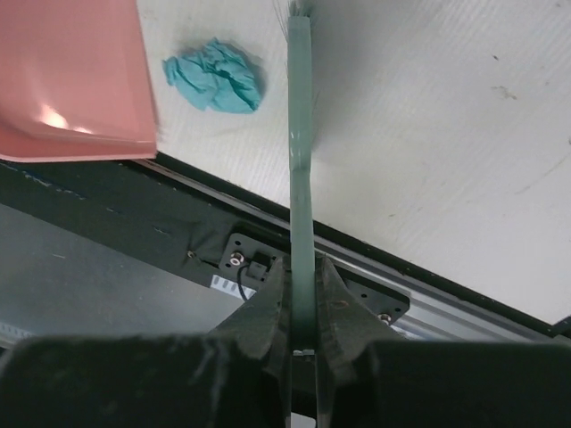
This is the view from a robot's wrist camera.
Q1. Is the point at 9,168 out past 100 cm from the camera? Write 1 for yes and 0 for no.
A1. 0

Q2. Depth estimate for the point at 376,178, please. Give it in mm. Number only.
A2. 303

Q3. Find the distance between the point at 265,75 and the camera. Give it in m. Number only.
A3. 0.269

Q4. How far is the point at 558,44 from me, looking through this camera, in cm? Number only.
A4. 21.2

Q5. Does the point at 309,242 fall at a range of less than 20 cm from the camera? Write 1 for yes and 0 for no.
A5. 1

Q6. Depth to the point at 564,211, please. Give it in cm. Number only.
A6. 28.2

